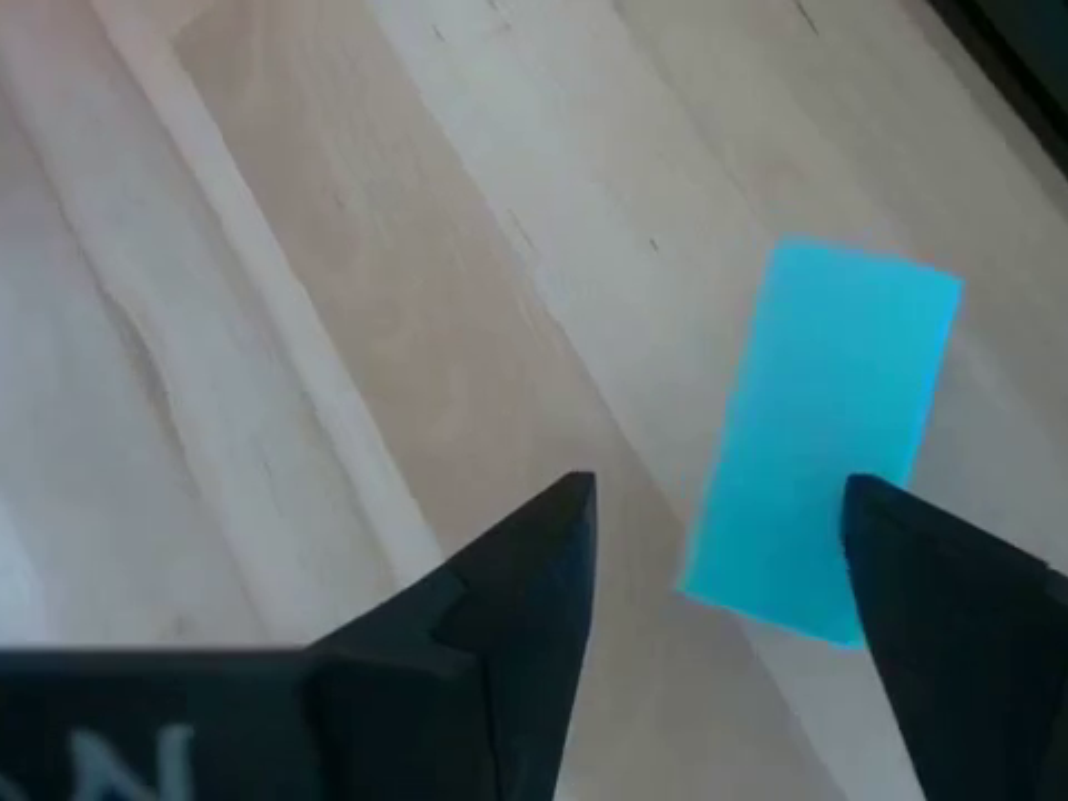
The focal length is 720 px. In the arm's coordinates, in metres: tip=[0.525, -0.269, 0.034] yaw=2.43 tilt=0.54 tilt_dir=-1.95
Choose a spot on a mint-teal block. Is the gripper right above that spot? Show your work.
Mint-teal block: pixel (822, 434)
Going straight down, the gripper lands at: (723, 516)
Gap right in the picture: about 0.017 m
Gap up in the picture: about 0.014 m
Picture right, in the arm's axes = (cos(yaw), sin(yaw)) = (cos(2.43), sin(2.43)) = (-0.757, 0.653)
Picture up, in the arm's axes = (-sin(yaw), cos(yaw)) = (-0.653, -0.757)
Move = gap right * picture right + gap up * picture up = 0.017 * (-0.757, 0.653) + 0.014 * (-0.653, -0.757) = (-0.022, 0.001) m
New position = tip + move = (0.525, -0.269) + (-0.022, 0.001) = (0.503, -0.268) m
Length of the move = sqrt((-0.022)^2 + 0.001^2) = 0.022 m
Lined up (within 0.02 m)? 0.022 >= 0.02, so no
